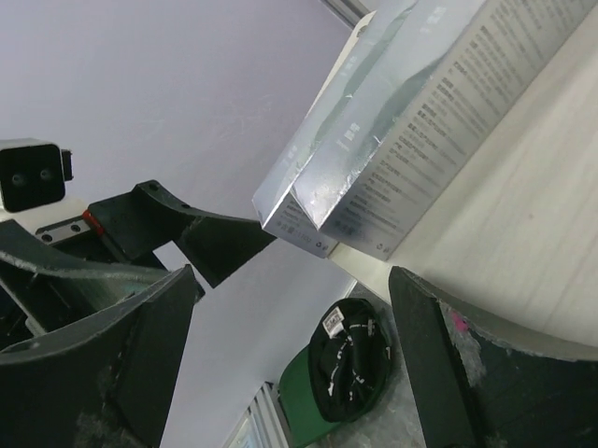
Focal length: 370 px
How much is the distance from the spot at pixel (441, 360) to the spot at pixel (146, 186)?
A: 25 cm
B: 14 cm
A
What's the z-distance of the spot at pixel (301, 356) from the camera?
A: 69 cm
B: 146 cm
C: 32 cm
A
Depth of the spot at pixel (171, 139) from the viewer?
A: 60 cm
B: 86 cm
A
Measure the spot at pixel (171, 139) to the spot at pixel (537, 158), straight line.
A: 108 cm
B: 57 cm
B
